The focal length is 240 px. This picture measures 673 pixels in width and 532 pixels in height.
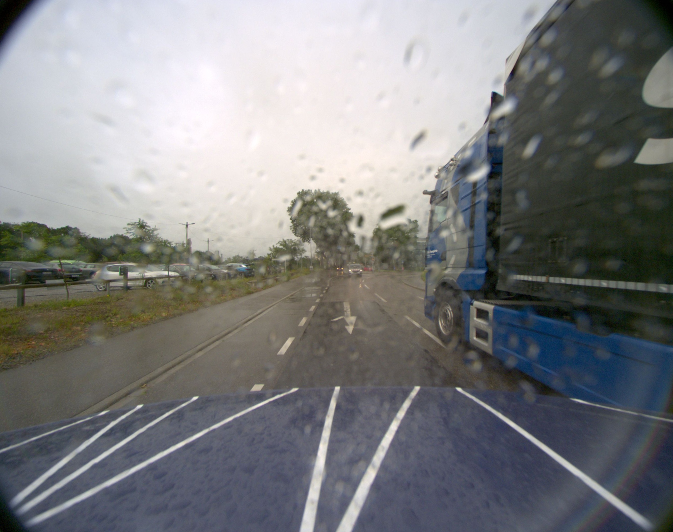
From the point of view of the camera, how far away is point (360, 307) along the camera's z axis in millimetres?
8312

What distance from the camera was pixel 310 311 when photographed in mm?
8535

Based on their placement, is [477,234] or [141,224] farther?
[141,224]

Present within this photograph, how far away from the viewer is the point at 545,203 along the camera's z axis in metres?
2.35

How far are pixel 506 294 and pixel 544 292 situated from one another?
57 cm

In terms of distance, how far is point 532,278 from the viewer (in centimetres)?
276

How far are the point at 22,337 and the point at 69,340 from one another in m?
0.65

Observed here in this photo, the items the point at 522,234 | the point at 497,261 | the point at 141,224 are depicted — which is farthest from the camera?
the point at 141,224

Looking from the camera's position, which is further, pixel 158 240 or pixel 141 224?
pixel 158 240

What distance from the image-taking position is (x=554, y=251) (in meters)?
2.19

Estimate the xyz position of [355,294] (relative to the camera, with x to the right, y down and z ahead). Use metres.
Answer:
(0.90, 1.34, 12.21)

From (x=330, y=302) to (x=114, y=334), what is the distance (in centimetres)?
725

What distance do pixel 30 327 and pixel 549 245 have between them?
8.81 m

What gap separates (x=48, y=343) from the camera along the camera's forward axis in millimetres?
4593

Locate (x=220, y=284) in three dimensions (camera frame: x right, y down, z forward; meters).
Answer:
(-7.26, 0.94, 14.58)

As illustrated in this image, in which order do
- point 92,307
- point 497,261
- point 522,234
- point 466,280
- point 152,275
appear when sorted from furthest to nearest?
point 152,275, point 92,307, point 466,280, point 497,261, point 522,234

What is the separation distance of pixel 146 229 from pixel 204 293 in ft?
11.0

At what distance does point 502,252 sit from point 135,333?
24.8ft

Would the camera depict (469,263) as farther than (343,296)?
No

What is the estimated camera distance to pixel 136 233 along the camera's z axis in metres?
9.21

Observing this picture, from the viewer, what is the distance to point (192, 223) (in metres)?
38.7

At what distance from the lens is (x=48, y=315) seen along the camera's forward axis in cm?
559

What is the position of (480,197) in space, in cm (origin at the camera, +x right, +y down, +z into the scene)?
(208, -103, 343)
